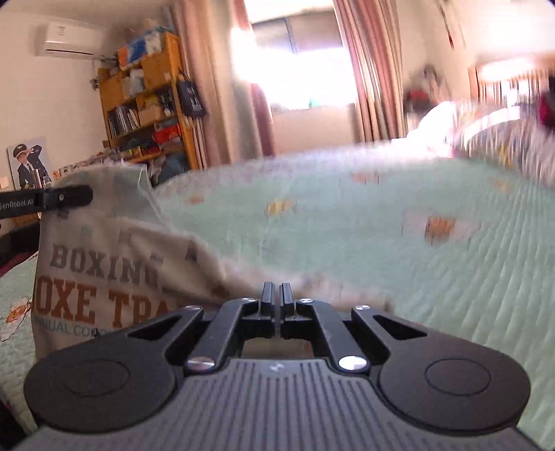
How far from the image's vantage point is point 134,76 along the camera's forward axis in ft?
6.50

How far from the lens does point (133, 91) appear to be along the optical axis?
202.4cm

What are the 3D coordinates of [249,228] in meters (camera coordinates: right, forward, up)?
(-0.060, 0.524, -0.005)

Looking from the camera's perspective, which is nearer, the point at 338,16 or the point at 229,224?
the point at 229,224

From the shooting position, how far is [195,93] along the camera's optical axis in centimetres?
220.3

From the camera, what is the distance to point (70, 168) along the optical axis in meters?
1.73

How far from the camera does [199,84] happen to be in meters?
2.22

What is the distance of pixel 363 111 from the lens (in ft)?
7.23

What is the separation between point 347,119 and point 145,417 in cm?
265.5

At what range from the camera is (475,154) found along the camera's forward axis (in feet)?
2.48

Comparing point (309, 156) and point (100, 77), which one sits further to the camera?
point (100, 77)

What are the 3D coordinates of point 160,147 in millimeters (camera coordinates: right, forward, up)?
(-1151, 2242, 753)

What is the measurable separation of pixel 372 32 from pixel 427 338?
8.945 feet

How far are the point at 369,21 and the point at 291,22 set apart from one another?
1.25 meters

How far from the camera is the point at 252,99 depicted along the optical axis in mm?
2274

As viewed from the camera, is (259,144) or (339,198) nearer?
(339,198)

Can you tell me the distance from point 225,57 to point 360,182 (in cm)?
224.3

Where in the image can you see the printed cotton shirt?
[104,277]
